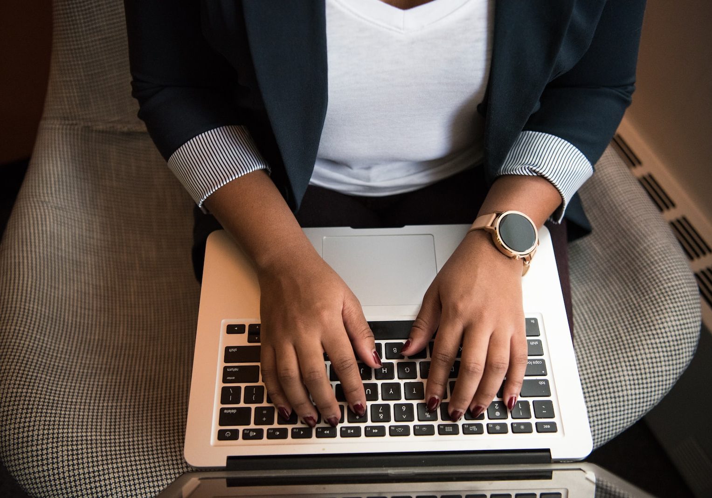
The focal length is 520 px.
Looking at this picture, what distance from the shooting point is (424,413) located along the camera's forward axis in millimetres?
582

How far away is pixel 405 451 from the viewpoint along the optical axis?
0.57 metres

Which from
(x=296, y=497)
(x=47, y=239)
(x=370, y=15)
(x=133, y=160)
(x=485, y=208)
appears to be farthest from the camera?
(x=133, y=160)

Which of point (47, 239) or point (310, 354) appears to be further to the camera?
point (47, 239)

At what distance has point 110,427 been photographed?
0.68m

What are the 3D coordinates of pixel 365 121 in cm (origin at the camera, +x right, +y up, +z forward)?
(1, 16, 66)

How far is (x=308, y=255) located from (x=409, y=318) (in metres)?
0.14

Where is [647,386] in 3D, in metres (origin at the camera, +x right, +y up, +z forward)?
(0.41, -0.19, 0.72)

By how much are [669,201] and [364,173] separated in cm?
76

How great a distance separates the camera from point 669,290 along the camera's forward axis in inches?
30.1

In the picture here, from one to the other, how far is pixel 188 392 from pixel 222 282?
190mm

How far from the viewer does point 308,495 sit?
0.46 metres

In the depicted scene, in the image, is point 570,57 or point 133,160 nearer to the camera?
point 570,57

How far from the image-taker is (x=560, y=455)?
565 millimetres

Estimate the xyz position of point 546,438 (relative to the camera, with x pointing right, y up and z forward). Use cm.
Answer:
(21, -21, 57)

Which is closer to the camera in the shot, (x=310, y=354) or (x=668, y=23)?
(x=310, y=354)

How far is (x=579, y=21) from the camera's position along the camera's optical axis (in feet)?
1.89

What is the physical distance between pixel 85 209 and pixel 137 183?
0.10 meters

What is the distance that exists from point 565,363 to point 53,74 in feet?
3.19

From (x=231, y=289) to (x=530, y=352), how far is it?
37 cm

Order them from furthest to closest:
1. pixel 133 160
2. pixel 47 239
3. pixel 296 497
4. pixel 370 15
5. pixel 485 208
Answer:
pixel 133 160 → pixel 47 239 → pixel 485 208 → pixel 370 15 → pixel 296 497

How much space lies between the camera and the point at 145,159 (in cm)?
97

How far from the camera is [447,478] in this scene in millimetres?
469
